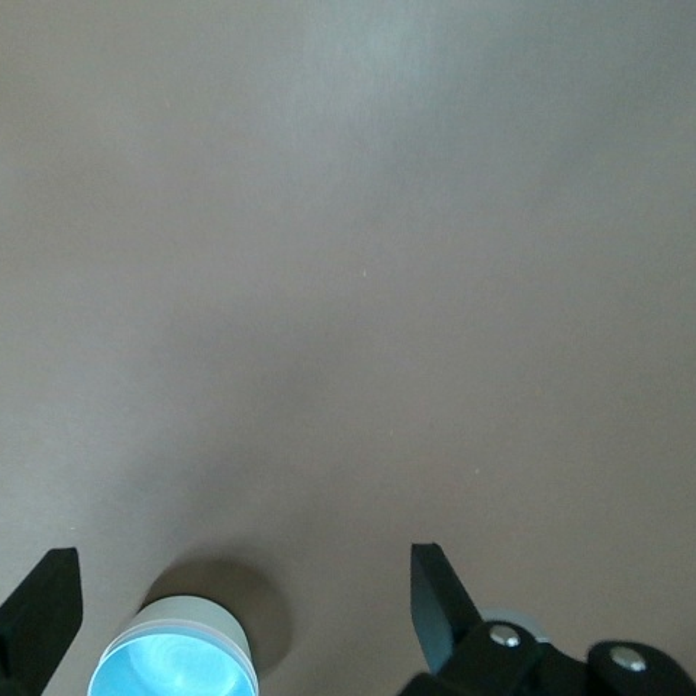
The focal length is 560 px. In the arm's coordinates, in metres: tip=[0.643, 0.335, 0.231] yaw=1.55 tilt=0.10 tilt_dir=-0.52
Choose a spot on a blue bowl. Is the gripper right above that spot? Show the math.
Blue bowl: pixel (173, 664)
Spot straight below the gripper: (279, 370)
Error right in the picture ≈ -0.079 m
Error up in the picture ≈ -0.214 m
Picture right, in the arm's axes = (cos(yaw), sin(yaw)) = (cos(1.55), sin(1.55)) = (0.021, 1.000)
Picture up, in the arm's axes = (-sin(yaw), cos(yaw)) = (-1.000, 0.021)
Move = error right · picture right + error up · picture up = -0.079 · (0.021, 1.000) + (-0.214) · (-1.000, 0.021) = (0.212, -0.083) m
New position = tip + move = (0.643, 0.335) + (0.212, -0.083) = (0.855, 0.252) m
Length of the move = √(0.212² + (-0.083)²) = 0.228 m
Lined up (within 0.02 m)? 0.228 ≥ 0.02, so no
